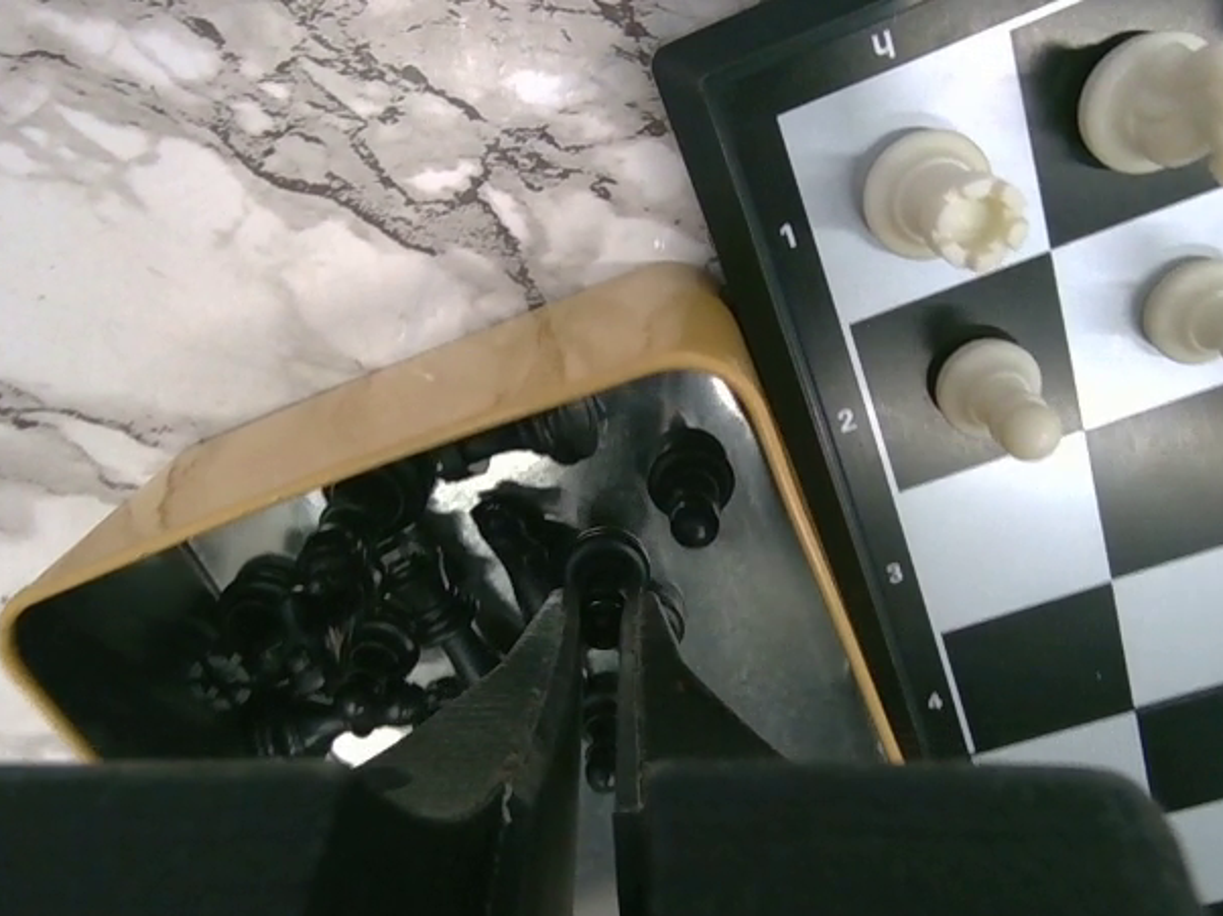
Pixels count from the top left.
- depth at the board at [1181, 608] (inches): 6.3
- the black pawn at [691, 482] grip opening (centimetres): 1.5
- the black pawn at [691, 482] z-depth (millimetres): 155
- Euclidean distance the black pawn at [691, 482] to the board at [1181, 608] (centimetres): 9.3
